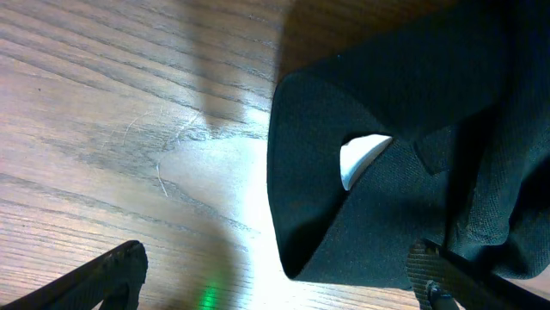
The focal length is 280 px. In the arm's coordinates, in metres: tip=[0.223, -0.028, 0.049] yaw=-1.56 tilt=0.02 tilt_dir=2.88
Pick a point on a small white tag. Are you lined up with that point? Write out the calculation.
Small white tag: at (359, 151)
Going straight down, the gripper lands at: (275, 173)
Offset right in the image ≈ 0.042 m
Offset up in the image ≈ 0.012 m
Image right, in the arm's axes = (cos(yaw), sin(yaw)) = (cos(-1.56), sin(-1.56)) = (0.011, -1.000)
Image up, in the arm's axes = (-sin(yaw), cos(yaw)) = (1.000, 0.011)
Move = offset right · image right + offset up · image up = 0.042 · (0.011, -1.000) + 0.012 · (1.000, 0.011) = (0.012, -0.042) m
New position = tip + move = (0.223, -0.028) + (0.012, -0.042) = (0.235, -0.070) m
Length of the move = √(0.012² + (-0.042)²) = 0.044 m
Lined up (within 0.02 m)? 0.044 ≥ 0.02, so no
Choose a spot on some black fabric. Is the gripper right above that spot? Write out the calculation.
Black fabric: at (440, 86)
Going straight down, the gripper lands at: (275, 173)
Offset right in the image ≈ 0.058 m
Offset up in the image ≈ 0.051 m
Image right, in the arm's axes = (cos(yaw), sin(yaw)) = (cos(-1.56), sin(-1.56)) = (0.011, -1.000)
Image up, in the arm's axes = (-sin(yaw), cos(yaw)) = (1.000, 0.011)
Move = offset right · image right + offset up · image up = 0.058 · (0.011, -1.000) + 0.051 · (1.000, 0.011) = (0.052, -0.057) m
New position = tip + move = (0.223, -0.028) + (0.052, -0.057) = (0.275, -0.085) m
Length of the move = √(0.052² + (-0.057)²) = 0.077 m
Lined up (within 0.02 m)? 0.077 ≥ 0.02, so no
